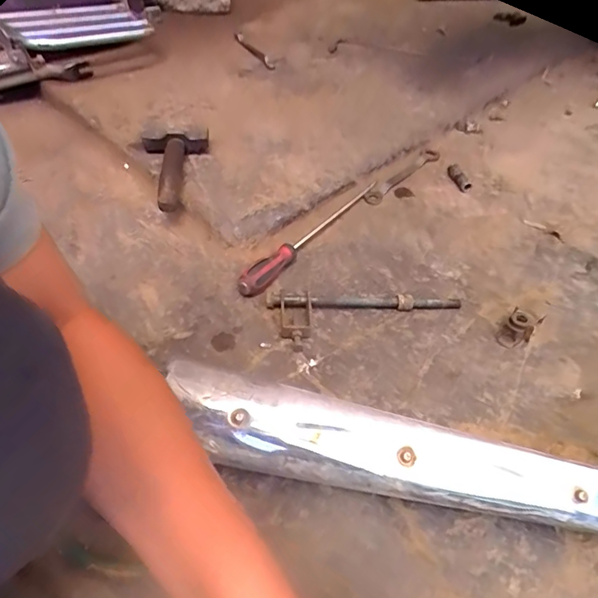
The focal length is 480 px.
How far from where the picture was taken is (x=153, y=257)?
0.787 meters

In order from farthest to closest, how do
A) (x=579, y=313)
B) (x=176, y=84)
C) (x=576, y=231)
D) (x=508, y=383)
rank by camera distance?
(x=176, y=84) → (x=576, y=231) → (x=579, y=313) → (x=508, y=383)

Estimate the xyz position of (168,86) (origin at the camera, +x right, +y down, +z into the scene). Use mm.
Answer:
(-306, -497, 1128)

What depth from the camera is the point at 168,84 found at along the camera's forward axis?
3.759 feet

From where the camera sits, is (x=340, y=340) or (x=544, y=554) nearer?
(x=544, y=554)

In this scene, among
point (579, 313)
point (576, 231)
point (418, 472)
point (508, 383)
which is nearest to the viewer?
point (418, 472)

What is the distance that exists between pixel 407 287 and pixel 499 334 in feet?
0.495

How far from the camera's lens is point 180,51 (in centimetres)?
126.9

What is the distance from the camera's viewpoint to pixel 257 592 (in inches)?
10.09

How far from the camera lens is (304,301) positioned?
0.715 metres

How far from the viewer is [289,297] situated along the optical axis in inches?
28.89

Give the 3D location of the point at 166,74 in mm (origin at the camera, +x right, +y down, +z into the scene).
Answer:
(-324, -549, 1178)

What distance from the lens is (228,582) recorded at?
10.22 inches

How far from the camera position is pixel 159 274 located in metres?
0.760

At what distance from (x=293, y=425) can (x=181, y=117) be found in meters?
0.798

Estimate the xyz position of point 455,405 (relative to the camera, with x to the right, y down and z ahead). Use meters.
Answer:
(0.201, 0.137, 0.619)

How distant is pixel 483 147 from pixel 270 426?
0.851 metres

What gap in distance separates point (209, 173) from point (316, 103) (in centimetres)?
36.0

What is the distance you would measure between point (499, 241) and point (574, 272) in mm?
136

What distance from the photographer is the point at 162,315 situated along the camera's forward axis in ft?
2.324

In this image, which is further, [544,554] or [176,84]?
[176,84]

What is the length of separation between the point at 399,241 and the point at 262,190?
10.43 inches

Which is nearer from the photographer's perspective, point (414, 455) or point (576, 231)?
point (414, 455)
